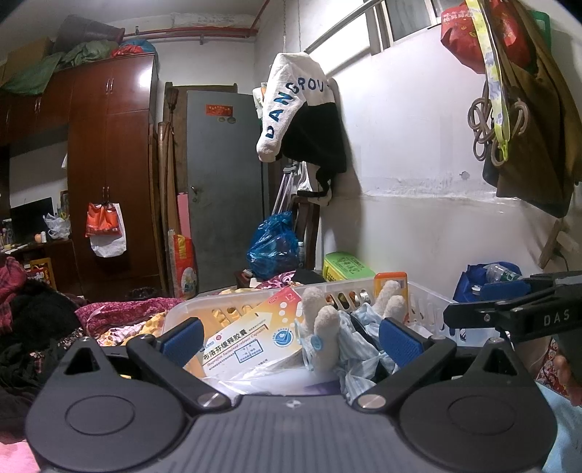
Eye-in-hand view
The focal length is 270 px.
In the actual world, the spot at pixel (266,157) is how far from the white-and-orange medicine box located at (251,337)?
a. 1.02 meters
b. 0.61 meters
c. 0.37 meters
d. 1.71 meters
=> a
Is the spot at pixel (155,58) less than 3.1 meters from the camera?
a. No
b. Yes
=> b
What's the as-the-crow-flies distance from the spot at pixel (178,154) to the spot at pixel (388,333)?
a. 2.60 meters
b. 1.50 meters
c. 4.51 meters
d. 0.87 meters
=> a
